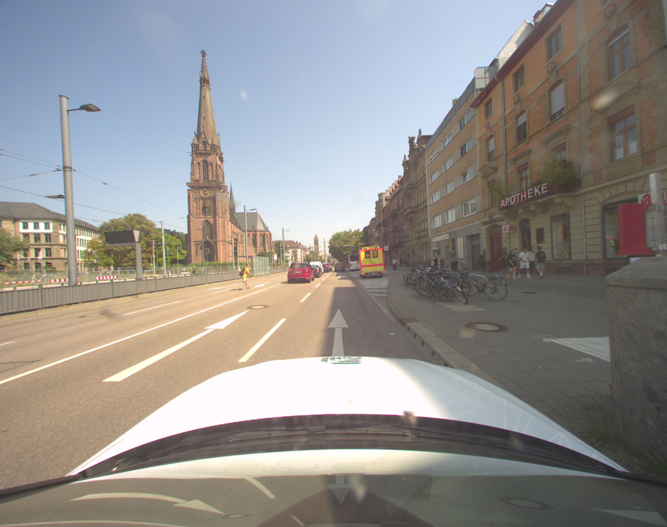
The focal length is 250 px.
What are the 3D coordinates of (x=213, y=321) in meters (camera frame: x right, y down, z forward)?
(-3.32, 1.56, 6.63)

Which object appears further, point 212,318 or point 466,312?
point 212,318

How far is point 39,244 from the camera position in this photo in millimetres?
78952

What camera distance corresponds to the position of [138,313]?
898 cm

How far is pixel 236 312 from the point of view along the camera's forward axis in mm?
7945

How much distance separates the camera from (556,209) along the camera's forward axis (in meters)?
15.0

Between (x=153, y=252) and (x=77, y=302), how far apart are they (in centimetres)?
7881

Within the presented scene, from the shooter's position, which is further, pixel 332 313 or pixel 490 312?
pixel 332 313

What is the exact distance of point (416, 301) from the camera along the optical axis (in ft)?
28.0

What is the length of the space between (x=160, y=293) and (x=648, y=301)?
61.8 feet

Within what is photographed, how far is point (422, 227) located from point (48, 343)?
4030cm

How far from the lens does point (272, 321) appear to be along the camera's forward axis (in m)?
6.63

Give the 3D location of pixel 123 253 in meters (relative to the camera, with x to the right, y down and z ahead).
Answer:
(-60.28, -2.28, 69.95)

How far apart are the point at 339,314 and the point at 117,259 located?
88957 millimetres

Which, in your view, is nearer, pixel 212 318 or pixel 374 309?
pixel 212 318

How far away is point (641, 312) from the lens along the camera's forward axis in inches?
65.5

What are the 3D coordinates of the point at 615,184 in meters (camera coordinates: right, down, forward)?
(12.98, -3.57, 11.68)

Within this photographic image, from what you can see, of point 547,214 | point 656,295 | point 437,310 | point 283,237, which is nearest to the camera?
point 656,295

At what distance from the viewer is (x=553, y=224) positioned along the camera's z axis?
15.3m

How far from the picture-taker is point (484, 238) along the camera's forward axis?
22.3 metres

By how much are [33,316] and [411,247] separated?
4340 centimetres

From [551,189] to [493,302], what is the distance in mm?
10893

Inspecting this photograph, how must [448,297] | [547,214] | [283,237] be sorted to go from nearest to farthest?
[448,297] → [547,214] → [283,237]
